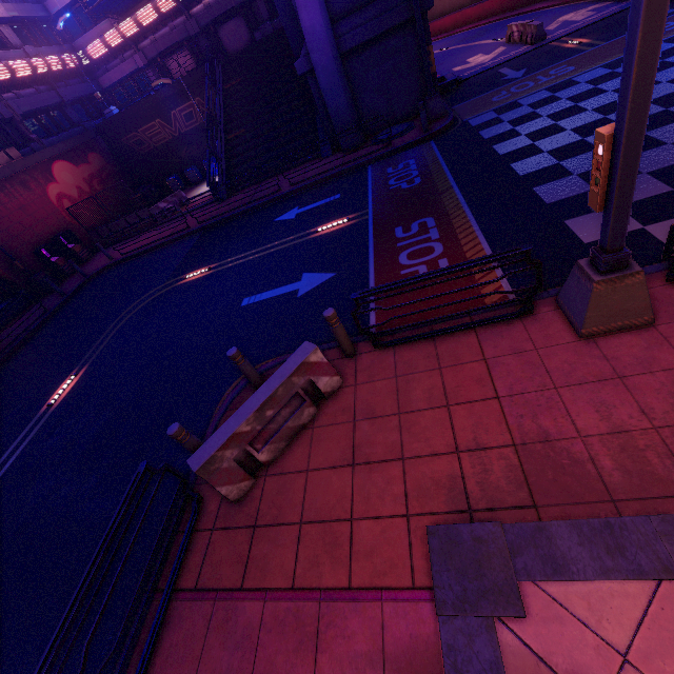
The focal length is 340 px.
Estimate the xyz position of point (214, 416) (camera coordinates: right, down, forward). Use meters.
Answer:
(-2.36, 1.53, 6.49)

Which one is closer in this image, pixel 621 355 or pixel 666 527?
pixel 666 527

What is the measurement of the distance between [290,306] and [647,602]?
24.8 ft

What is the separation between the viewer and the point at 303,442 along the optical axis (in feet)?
17.3

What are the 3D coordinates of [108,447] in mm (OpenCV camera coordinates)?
(-5003, 2415, 7395)

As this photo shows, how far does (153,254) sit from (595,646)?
784 inches

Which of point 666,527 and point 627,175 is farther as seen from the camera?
point 627,175

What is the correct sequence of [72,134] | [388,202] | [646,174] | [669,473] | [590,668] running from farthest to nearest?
[72,134], [388,202], [646,174], [669,473], [590,668]

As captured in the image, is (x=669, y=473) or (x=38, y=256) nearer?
(x=669, y=473)

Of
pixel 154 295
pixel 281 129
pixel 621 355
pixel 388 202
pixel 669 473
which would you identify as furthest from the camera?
pixel 281 129

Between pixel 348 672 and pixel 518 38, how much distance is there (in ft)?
93.3

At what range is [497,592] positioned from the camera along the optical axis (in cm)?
317

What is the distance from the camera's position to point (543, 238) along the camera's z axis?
679cm

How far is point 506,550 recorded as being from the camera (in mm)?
3365

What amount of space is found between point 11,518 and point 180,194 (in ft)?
66.0

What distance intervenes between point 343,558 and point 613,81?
51.0 feet

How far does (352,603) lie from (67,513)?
604 centimetres

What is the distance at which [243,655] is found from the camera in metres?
3.61

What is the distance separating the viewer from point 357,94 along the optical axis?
1580 cm

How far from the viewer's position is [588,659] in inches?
107

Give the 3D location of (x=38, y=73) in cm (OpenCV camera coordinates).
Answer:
(-1998, -1765, 2255)

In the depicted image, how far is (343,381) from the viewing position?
5.84 m

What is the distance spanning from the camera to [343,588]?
3.70 meters
